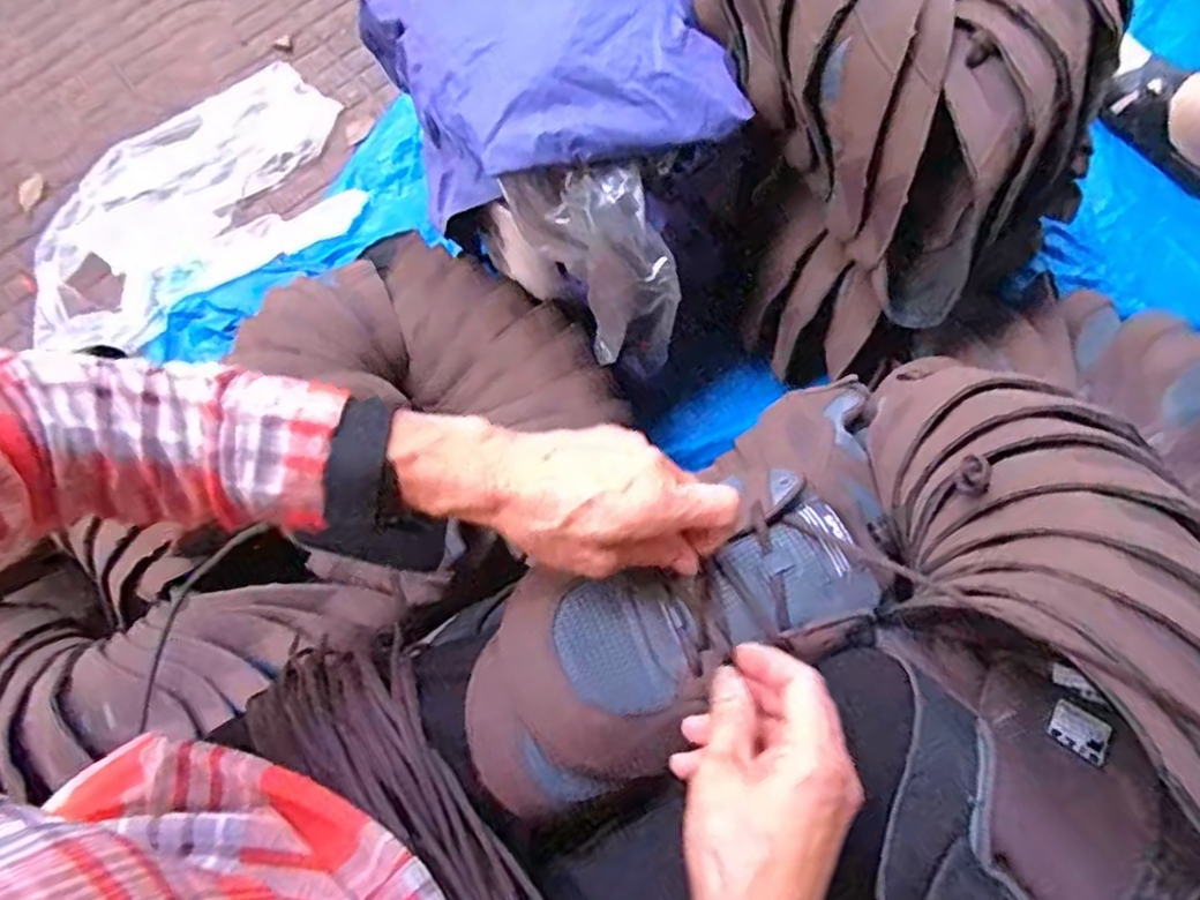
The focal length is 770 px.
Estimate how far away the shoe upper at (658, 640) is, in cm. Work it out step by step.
Edges: (472, 756), (874, 480)
Physical size ≈ 26.3 cm
Size in the image = √((874 - 472)² + (756 - 480)²) = 488 px
Distance from the camera = focal length × physical size / size in the image = 770 × 26.3 / 488 = 41.5 cm
